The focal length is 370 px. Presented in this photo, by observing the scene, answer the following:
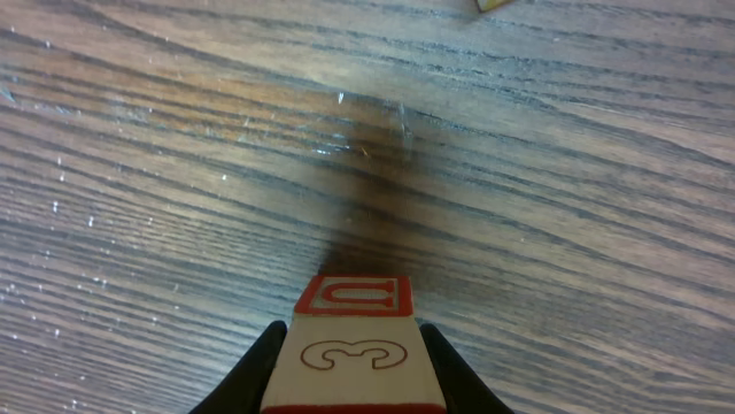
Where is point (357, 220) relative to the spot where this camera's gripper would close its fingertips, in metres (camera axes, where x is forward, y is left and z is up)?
(0.021, 0.002, 0.030)

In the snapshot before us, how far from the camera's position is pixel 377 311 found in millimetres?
91

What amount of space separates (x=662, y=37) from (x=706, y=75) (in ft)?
0.054

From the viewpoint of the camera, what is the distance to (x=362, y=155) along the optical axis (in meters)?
0.113

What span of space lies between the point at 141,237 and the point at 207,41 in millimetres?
66

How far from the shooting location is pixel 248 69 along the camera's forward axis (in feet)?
0.368

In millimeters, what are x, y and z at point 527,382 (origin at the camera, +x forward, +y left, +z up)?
(119, -53, -57)

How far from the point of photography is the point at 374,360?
2.82 inches

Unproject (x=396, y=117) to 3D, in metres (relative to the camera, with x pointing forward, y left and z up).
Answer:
(0.111, -0.010, 0.026)

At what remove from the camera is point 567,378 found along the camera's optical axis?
11.8 centimetres

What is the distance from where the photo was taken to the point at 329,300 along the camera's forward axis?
96 millimetres

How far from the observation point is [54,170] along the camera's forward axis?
4.77 inches

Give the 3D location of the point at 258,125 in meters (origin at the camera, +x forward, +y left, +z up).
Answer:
(0.114, 0.032, 0.024)

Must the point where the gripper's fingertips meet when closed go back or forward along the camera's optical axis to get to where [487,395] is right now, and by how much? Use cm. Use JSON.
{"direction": "back", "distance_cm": 3.6}

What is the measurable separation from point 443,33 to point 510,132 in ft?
0.113

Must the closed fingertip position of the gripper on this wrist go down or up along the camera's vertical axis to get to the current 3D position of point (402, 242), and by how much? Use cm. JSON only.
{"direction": "up", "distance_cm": 2.3}

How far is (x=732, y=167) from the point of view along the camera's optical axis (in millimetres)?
106

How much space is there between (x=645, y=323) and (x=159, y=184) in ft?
0.522

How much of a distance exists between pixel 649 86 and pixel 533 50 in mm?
34

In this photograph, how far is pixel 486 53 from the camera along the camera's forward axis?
0.349ft

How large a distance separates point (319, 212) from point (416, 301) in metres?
0.042

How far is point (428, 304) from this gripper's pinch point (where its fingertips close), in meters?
0.032
